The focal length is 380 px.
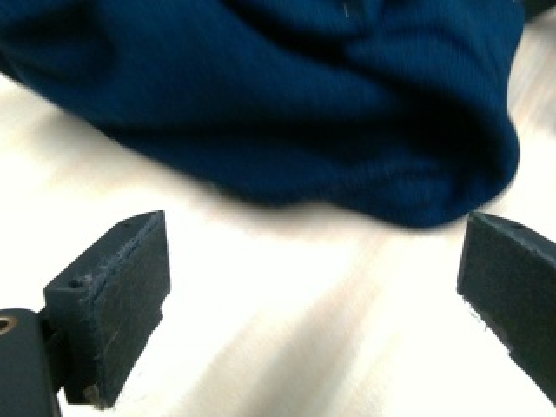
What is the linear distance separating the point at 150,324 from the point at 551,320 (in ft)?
0.278

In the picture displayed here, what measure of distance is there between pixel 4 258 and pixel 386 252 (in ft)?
0.506

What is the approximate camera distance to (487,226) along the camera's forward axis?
86mm

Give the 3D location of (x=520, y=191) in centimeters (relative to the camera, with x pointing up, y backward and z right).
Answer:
(0.8, -18.1, 11.8)

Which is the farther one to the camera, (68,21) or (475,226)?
(68,21)

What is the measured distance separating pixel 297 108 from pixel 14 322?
10.7 cm

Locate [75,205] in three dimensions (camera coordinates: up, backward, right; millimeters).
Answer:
(1, -162, -87)

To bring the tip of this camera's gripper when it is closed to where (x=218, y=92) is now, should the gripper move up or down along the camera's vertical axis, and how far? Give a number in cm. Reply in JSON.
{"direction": "up", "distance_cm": 4.9}

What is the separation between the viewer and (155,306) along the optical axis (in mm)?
92

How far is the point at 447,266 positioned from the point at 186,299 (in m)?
0.108

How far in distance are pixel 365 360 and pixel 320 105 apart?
0.095 metres

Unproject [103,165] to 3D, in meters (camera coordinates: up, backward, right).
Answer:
(0.020, -0.173, -0.080)

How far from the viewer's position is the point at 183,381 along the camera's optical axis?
0.130 m

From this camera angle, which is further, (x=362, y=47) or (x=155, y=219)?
(x=362, y=47)

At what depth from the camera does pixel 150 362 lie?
0.434 feet

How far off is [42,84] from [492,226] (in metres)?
0.169

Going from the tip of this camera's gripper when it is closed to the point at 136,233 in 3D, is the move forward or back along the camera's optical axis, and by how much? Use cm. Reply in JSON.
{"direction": "back", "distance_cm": 2.9}

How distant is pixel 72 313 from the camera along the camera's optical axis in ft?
0.213

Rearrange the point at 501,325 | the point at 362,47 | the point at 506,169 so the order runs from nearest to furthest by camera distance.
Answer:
1. the point at 501,325
2. the point at 362,47
3. the point at 506,169

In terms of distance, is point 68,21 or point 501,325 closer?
point 501,325

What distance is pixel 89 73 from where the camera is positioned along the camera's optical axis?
148 millimetres

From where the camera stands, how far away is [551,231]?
17.0 centimetres

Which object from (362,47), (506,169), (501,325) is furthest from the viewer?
(506,169)

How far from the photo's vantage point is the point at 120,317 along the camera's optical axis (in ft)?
0.246

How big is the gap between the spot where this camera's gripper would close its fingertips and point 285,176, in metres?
0.052

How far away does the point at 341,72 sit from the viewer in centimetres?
13.8

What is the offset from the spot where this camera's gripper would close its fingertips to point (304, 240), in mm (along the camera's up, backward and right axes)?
(-6, -47, 1)
